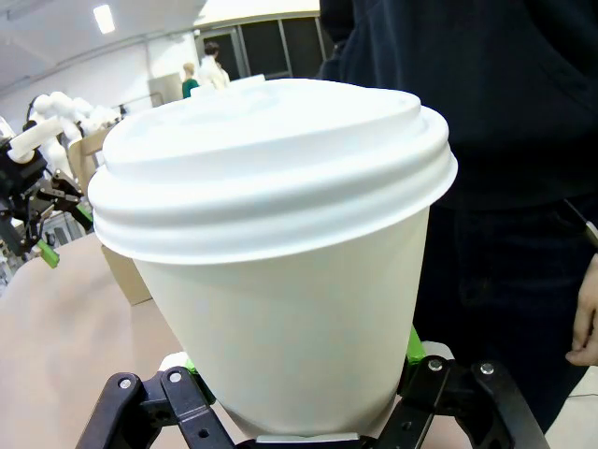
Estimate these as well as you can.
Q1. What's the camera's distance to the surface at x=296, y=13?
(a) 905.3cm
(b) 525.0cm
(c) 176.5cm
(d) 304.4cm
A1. (b) 525.0cm

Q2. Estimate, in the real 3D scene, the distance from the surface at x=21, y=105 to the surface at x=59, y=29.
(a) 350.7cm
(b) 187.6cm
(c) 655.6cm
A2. (b) 187.6cm

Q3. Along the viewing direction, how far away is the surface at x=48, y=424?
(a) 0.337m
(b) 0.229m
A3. (b) 0.229m

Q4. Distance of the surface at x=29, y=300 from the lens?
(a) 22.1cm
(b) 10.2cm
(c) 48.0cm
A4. (c) 48.0cm

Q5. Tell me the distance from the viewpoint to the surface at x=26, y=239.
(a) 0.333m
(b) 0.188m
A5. (a) 0.333m

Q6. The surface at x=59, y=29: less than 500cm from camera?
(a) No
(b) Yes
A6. (b) Yes

